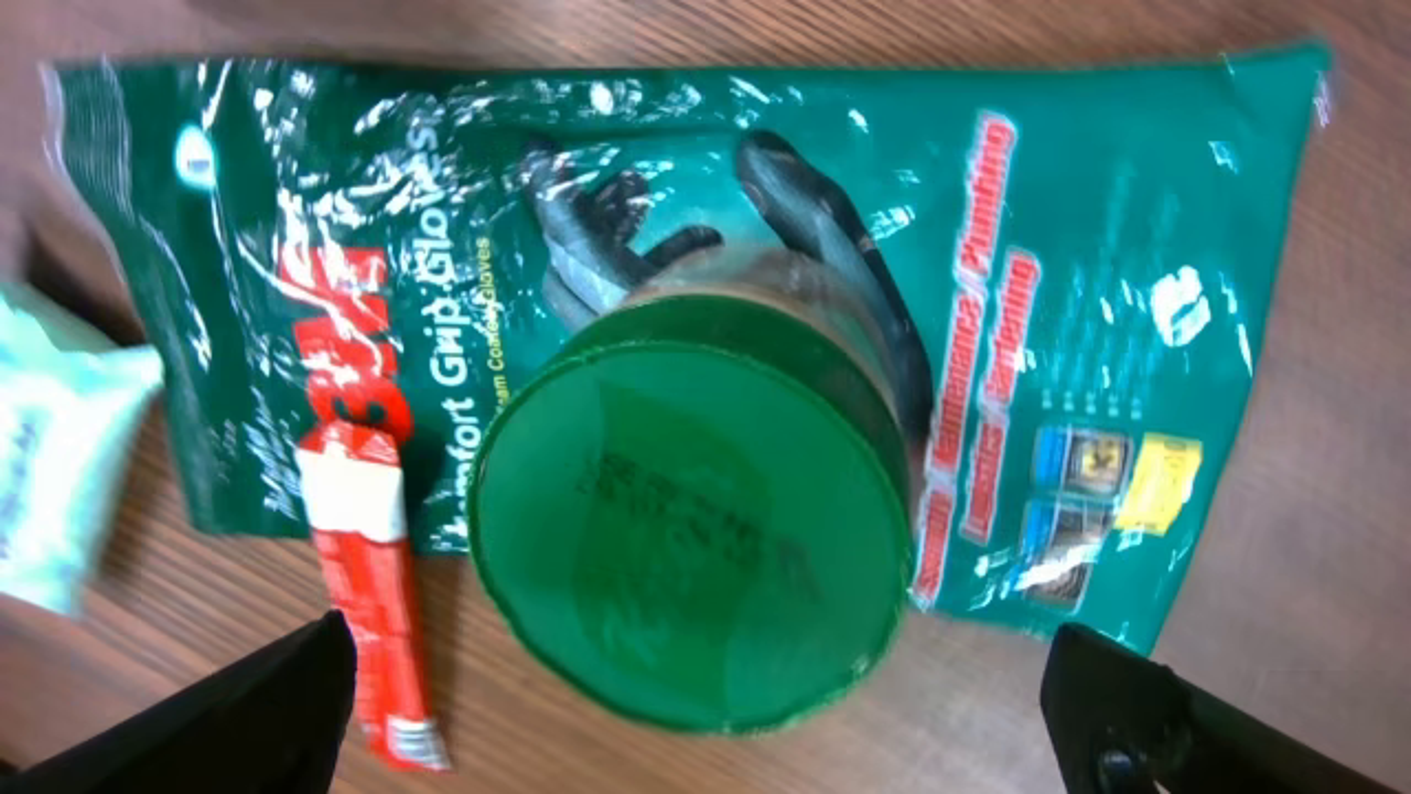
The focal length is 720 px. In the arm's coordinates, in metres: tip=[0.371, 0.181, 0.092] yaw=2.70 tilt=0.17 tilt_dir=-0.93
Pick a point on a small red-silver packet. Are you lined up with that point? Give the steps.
Small red-silver packet: pixel (349, 464)
Where the gripper would land: (708, 611)
Offset right in the picture ≈ -0.109 m
Offset up in the picture ≈ -0.018 m (measured parallel to the ground, though from here the point appears above the landing spot)
Picture right, in the arm's axes = (cos(yaw), sin(yaw)) = (cos(2.70), sin(2.70)) = (-0.904, 0.427)
Picture up, in the arm's axes = (-sin(yaw), cos(yaw)) = (-0.427, -0.904)
Move = offset right × picture right + offset up × picture up = -0.109 × (-0.904, 0.427) + (-0.018) × (-0.427, -0.904) = (0.106, -0.030) m
Goal = tip + move = (0.371, 0.181) + (0.106, -0.030) = (0.477, 0.151) m
Length of the move = √(0.106² + (-0.030)²) = 0.110 m
Lined up (within 0.02 m)? 0.110 ≥ 0.02, so no
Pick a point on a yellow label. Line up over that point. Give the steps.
Yellow label: pixel (1169, 462)
Where the gripper would land: (708, 611)
Offset right in the picture ≈ 0.093 m
Offset up in the picture ≈ -0.002 m
Picture right, in the arm's axes = (cos(yaw), sin(yaw)) = (cos(2.70), sin(2.70)) = (-0.904, 0.427)
Picture up, in the arm's axes = (-sin(yaw), cos(yaw)) = (-0.427, -0.904)
Move = offset right × picture right + offset up × picture up = 0.093 × (-0.904, 0.427) + (-0.002) × (-0.427, -0.904) = (-0.083, 0.042) m
Goal = tip + move = (0.371, 0.181) + (-0.083, 0.042) = (0.288, 0.223) m
Length of the move = √((-0.083)² + 0.042²) = 0.093 m
Lined up before moving (within 0.02 m)? 0.093 ≥ 0.02, so no
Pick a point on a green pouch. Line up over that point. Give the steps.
Green pouch: pixel (364, 290)
Where the gripper would land: (708, 611)
Offset right in the picture ≈ -0.101 m
Offset up in the picture ≈ 0.029 m
Picture right, in the arm's axes = (cos(yaw), sin(yaw)) = (cos(2.70), sin(2.70)) = (-0.904, 0.427)
Picture up, in the arm's axes = (-sin(yaw), cos(yaw)) = (-0.427, -0.904)
Move = offset right × picture right + offset up × picture up = -0.101 × (-0.904, 0.427) + 0.029 × (-0.427, -0.904) = (0.079, -0.069) m
Goal = tip + move = (0.371, 0.181) + (0.079, -0.069) = (0.450, 0.112) m
Length of the move = √(0.079² + (-0.069)²) = 0.105 m
Lined up before moving (within 0.02 m)? 0.105 ≥ 0.02, so no
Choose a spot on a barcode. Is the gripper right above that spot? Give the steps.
Barcode: pixel (413, 739)
Where the gripper would land: (708, 611)
Offset right in the picture ≈ -0.117 m
Offset up in the picture ≈ -0.133 m
Picture right, in the arm's axes = (cos(yaw), sin(yaw)) = (cos(2.70), sin(2.70)) = (-0.904, 0.427)
Picture up, in the arm's axes = (-sin(yaw), cos(yaw)) = (-0.427, -0.904)
Move = offset right × picture right + offset up × picture up = -0.117 × (-0.904, 0.427) + (-0.133) × (-0.427, -0.904) = (0.163, 0.070) m
Goal = tip + move = (0.371, 0.181) + (0.163, 0.070) = (0.534, 0.251) m
Length of the move = √(0.163² + 0.070²) = 0.177 m
Lined up (within 0.02 m)? 0.177 ≥ 0.02, so no
